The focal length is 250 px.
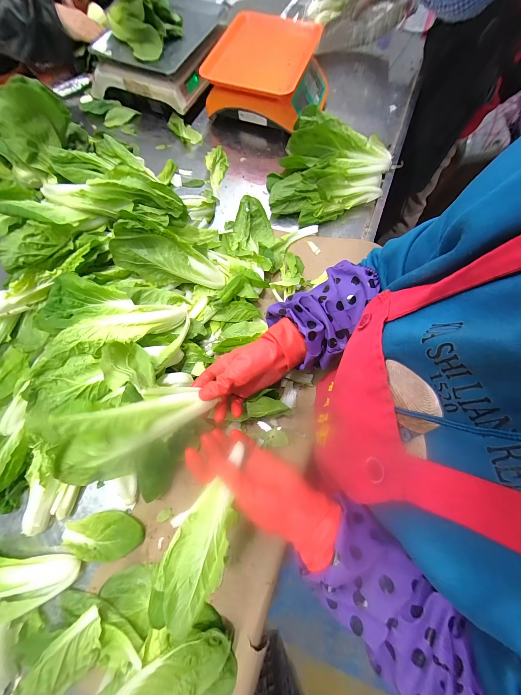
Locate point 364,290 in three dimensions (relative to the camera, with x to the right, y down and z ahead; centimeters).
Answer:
(13.7, -7.6, 33.0)

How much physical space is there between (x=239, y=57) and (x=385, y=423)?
100.5 centimetres

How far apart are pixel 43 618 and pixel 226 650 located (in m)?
0.272

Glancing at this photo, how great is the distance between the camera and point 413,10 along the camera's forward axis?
2.274 feet

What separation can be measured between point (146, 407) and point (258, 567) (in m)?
0.305

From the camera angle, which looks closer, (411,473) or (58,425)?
(411,473)

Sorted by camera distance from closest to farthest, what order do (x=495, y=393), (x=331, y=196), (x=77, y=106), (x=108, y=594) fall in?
(x=495, y=393)
(x=108, y=594)
(x=331, y=196)
(x=77, y=106)

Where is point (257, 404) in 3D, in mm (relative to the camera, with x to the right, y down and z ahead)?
(-4, 90, 402)

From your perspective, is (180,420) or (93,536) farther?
(93,536)

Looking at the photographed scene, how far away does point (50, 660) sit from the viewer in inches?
12.81

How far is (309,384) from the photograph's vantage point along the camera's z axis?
45.2 cm

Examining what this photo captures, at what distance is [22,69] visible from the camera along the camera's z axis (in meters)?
0.661

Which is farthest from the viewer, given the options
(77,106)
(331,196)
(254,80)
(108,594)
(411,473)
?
(254,80)

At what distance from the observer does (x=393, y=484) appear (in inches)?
7.35

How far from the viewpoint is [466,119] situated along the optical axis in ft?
2.251

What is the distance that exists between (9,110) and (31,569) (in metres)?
0.720

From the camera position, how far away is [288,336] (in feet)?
1.089

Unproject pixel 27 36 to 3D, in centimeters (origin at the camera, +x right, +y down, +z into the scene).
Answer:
(-57.9, -77.2, 61.6)

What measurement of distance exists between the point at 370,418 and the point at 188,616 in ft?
0.790

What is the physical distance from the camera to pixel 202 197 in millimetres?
589

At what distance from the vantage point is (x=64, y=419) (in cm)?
25.4

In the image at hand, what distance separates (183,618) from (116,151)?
76.0 cm

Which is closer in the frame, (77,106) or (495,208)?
(495,208)
